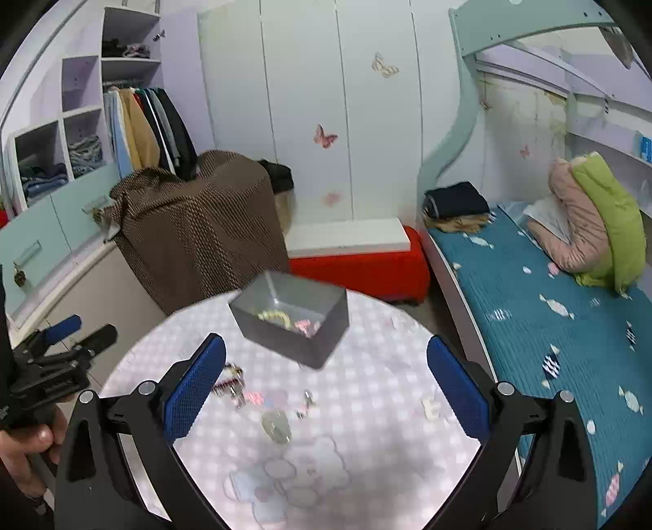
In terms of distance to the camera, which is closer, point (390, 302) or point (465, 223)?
point (465, 223)

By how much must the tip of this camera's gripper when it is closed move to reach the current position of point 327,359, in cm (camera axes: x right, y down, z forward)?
(0.1, 8.7, 18.5)

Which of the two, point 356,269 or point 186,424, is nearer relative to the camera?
point 186,424

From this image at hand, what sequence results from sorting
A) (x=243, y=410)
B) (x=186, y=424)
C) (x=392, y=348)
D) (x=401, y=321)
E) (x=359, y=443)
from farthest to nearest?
(x=401, y=321), (x=392, y=348), (x=243, y=410), (x=359, y=443), (x=186, y=424)

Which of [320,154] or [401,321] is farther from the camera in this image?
[320,154]

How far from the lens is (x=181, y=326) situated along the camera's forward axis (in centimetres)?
39.4

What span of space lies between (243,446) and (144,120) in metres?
1.256

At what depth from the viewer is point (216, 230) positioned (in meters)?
0.700

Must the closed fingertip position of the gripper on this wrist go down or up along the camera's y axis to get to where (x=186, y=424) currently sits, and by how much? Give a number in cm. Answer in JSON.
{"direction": "down", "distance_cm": 1.8}

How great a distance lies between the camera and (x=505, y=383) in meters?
0.062

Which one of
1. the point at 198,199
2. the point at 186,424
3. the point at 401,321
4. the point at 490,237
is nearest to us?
the point at 186,424

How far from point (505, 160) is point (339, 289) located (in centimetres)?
145.9

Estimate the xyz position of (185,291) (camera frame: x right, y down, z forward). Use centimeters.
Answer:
(-52.2, 9.7, 83.2)

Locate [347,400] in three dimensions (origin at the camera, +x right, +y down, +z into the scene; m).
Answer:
(0.026, 0.157, 0.263)

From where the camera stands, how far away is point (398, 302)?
4.505 ft

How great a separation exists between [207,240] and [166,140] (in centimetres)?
74.5

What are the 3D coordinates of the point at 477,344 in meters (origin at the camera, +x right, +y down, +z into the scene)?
(0.466, 0.242, 0.643)

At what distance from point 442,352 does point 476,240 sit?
115.6 cm

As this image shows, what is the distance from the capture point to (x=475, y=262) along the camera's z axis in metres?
0.894

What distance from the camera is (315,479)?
184mm

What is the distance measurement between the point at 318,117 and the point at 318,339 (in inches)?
47.58

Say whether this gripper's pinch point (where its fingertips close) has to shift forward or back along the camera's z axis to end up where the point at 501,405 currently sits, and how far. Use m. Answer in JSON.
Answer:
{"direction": "back", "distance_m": 0.075}

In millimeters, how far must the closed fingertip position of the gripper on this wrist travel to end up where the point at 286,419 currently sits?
187

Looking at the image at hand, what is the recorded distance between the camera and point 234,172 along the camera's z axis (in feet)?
2.792

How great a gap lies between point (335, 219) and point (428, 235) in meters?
0.545

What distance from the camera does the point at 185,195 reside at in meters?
0.648

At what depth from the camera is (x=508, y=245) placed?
0.955m
